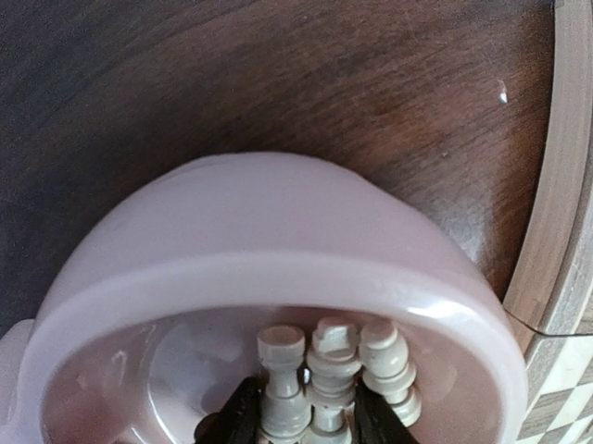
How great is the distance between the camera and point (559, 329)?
85 millimetres

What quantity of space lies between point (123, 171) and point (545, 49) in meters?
0.163

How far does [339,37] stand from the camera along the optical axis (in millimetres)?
81

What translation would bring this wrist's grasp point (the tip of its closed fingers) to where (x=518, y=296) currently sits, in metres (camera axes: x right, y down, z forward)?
(0.080, -0.028, 0.006)

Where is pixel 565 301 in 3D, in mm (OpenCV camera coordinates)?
(92, 25, 82)

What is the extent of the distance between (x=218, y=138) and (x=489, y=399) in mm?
101

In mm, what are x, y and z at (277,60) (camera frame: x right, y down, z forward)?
(-8, -49, 81)

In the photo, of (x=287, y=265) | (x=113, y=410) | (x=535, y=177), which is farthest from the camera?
(x=535, y=177)

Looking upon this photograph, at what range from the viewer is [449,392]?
0.075 meters

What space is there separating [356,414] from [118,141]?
112mm

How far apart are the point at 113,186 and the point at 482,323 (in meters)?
0.103

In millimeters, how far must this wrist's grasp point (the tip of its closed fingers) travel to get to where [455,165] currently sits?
89

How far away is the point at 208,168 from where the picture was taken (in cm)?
7.1

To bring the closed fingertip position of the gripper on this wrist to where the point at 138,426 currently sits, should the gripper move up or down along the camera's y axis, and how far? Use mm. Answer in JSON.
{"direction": "down", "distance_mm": 18}

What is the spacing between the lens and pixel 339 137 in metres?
0.088

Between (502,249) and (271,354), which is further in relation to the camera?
(502,249)

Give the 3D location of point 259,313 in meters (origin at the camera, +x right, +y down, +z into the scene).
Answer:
(-0.013, 0.024, 0.089)

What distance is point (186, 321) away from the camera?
0.290 ft

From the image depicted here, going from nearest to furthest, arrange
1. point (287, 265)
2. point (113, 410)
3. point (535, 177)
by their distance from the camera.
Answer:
point (287, 265) → point (113, 410) → point (535, 177)

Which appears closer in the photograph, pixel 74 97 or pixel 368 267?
pixel 368 267

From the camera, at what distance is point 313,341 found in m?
0.083

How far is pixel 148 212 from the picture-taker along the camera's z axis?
0.053 m

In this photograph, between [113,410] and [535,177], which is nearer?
[113,410]

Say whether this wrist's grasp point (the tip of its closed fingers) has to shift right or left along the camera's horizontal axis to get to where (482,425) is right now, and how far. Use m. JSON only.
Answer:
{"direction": "right", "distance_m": 0.048}

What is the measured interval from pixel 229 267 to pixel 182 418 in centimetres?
9.3

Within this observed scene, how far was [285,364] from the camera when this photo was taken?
3.14 inches
